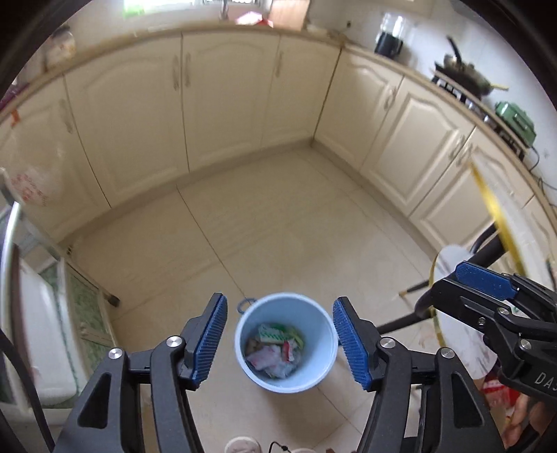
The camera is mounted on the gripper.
- How far does the camera sit from point (426, 203)?
- Roughly 43.9 inches.
- Check if point (339, 130) is closer to camera than point (260, 239).
- Nope.
- At what distance from the camera does point (323, 68) appear?
- Roughly 39.1 inches.
- Report the depth value at point (283, 289).
- Roughly 36.9 inches.
- how far apart point (260, 239) and point (136, 284)
- Roughly 23.8 inches.
- How far is point (136, 284) from me, looking through this camera?
- Roughly 32.0 inches.
